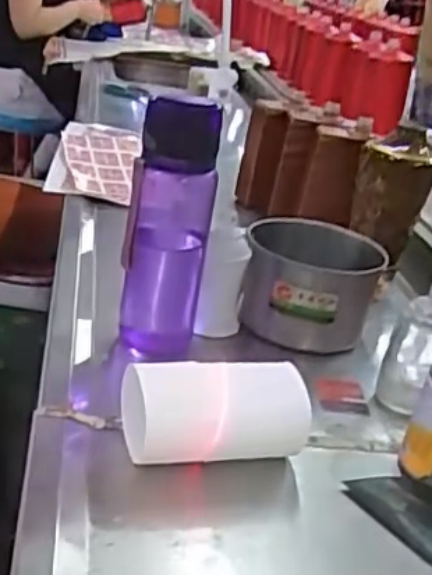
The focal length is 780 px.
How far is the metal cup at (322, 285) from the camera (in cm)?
79.2
